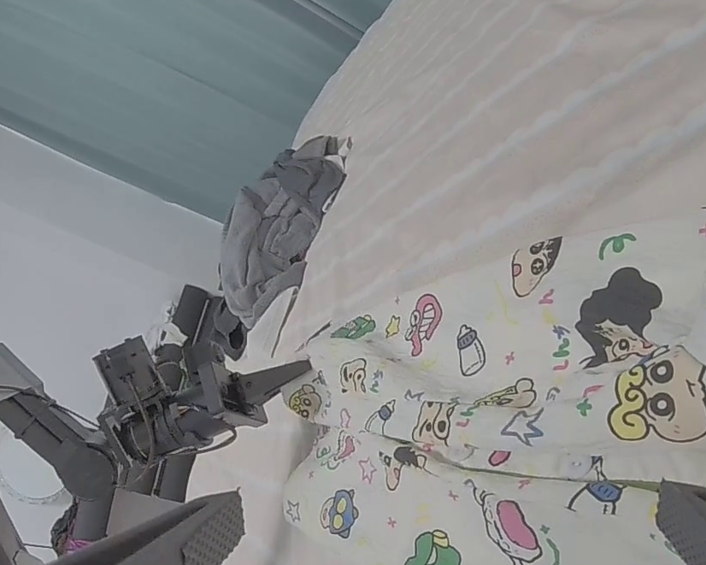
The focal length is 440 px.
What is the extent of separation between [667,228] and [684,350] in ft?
0.264

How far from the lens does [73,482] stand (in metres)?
0.434

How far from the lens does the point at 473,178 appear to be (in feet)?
1.238

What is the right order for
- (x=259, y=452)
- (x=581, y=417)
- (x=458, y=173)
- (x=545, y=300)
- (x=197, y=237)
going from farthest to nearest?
1. (x=197, y=237)
2. (x=259, y=452)
3. (x=458, y=173)
4. (x=545, y=300)
5. (x=581, y=417)

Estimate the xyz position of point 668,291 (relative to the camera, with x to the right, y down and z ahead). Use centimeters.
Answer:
(14.6, 0.5, 17.2)

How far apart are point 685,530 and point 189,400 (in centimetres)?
43.9

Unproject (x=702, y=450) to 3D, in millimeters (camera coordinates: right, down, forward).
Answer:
(139, 71, 138)

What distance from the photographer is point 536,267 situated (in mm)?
255

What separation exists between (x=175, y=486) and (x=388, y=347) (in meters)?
2.229

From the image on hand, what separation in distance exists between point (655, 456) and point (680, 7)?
0.934ft

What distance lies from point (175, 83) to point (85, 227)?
1.110 metres

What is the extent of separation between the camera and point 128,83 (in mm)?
1931

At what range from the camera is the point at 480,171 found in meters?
0.370

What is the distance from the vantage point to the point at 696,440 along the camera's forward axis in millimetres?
126

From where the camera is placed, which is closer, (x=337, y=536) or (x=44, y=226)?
(x=337, y=536)

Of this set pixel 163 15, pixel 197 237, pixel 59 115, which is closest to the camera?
pixel 163 15

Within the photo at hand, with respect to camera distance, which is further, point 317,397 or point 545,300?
point 317,397

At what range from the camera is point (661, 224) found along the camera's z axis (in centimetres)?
18.6

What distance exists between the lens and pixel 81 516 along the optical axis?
197.4 centimetres

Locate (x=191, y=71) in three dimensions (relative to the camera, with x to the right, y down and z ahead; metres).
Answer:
(-0.734, -0.912, 1.825)

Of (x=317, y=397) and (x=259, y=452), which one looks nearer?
(x=317, y=397)

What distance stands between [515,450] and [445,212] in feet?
0.799

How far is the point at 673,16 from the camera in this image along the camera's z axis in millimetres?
217
